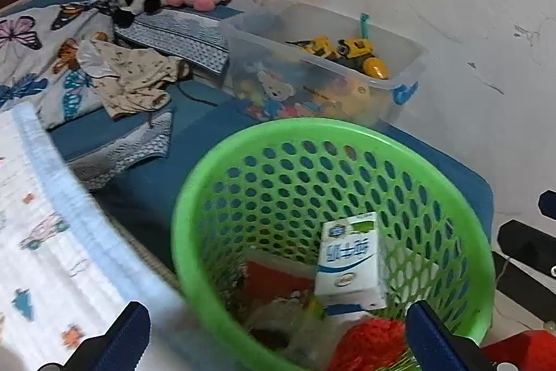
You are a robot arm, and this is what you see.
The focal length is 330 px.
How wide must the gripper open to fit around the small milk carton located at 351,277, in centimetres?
Somewhere near 6.8 cm.

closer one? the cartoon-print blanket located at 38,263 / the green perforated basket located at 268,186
The cartoon-print blanket is closer to the camera.

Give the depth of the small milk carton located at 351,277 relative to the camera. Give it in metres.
It's 0.304 m away.

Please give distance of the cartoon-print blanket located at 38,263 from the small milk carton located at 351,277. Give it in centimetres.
Close to 27.9 cm.

